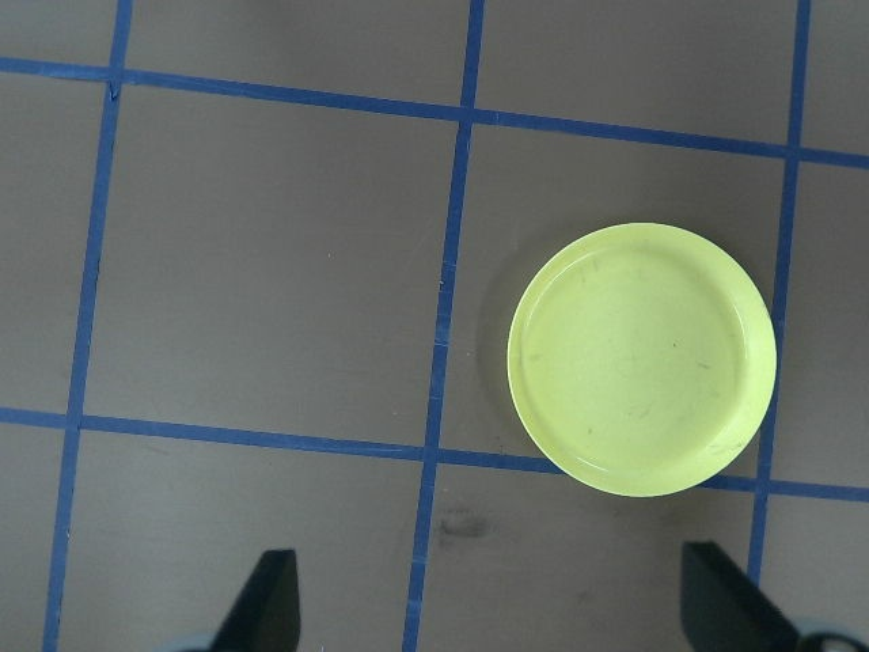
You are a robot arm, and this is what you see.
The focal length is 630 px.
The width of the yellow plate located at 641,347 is 18.3 centimeters.
